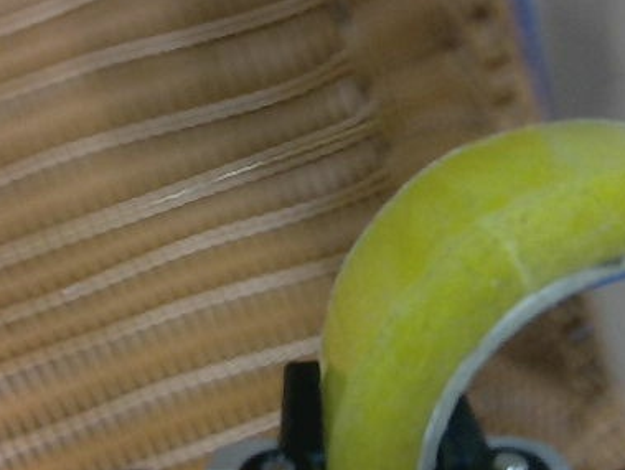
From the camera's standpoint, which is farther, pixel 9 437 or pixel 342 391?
pixel 9 437

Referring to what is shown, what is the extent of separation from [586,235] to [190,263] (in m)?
0.163

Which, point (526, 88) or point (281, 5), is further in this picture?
point (281, 5)

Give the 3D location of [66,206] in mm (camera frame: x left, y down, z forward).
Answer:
(80, -9, 249)

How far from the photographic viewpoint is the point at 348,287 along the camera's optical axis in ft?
0.488

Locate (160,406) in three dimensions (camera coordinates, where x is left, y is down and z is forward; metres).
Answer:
(0.053, 0.059, 0.265)

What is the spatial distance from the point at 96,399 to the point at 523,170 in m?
0.187

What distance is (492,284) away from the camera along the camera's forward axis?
0.118 metres

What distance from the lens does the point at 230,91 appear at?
0.248 m

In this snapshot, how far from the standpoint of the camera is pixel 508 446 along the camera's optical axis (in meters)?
0.117

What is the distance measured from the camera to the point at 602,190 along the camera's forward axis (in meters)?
0.116

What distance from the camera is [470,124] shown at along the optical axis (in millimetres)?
202

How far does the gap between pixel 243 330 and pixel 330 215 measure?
0.164ft

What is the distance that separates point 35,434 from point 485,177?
19.8 cm

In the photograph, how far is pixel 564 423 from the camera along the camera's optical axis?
0.226 m

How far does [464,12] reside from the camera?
0.186 meters

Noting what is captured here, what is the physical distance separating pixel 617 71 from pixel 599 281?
0.176 metres

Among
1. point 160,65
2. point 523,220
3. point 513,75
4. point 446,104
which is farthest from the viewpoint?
point 160,65

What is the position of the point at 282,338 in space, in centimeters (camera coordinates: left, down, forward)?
(1.0, 3.6, 26.5)

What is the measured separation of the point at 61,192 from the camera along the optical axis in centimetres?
24.8

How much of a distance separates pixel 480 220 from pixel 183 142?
5.89 inches

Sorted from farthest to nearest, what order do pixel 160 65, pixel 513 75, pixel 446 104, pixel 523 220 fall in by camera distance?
pixel 160 65
pixel 446 104
pixel 513 75
pixel 523 220

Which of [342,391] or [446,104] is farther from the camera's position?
[446,104]
